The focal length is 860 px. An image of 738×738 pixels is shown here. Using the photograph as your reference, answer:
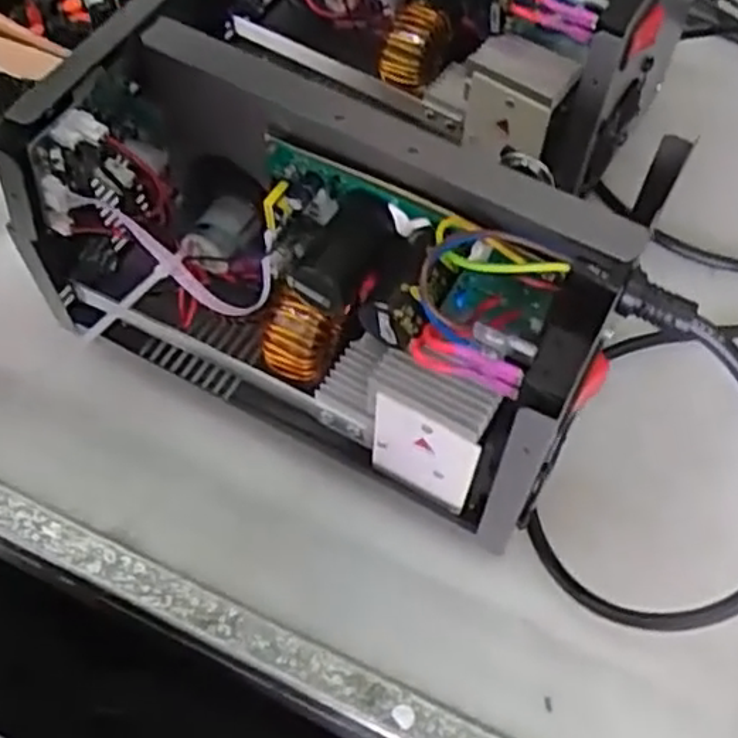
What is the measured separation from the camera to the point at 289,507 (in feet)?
1.499

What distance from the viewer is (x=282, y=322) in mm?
430

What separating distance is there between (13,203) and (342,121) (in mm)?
152

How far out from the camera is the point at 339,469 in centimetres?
45.0

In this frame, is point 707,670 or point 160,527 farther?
point 160,527

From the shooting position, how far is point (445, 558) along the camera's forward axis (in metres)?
0.434

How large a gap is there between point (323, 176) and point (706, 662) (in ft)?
0.968

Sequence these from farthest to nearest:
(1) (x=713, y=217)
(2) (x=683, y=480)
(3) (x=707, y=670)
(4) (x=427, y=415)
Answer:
(1) (x=713, y=217), (2) (x=683, y=480), (3) (x=707, y=670), (4) (x=427, y=415)

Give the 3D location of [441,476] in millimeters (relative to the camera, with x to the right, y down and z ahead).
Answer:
(35, 52, 418)

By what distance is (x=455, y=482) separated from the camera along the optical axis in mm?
418

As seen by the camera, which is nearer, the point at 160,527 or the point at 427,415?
the point at 427,415

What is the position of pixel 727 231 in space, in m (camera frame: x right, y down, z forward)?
(0.244, -0.094, 0.573)

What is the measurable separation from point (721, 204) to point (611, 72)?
7.98 inches

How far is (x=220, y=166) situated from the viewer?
1.528 feet

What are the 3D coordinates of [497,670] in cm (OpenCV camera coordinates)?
(6.2, 14.5, 42.1)

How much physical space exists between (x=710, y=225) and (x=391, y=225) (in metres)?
0.289

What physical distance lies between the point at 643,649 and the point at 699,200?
0.304 meters

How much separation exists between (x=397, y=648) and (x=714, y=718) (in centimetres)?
15.4

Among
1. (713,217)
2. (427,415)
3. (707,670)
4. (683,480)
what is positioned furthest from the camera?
(713,217)

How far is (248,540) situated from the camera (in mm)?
457

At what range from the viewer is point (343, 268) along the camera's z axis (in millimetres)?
412

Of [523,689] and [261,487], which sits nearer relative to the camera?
[523,689]

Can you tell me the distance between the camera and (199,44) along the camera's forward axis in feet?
1.217
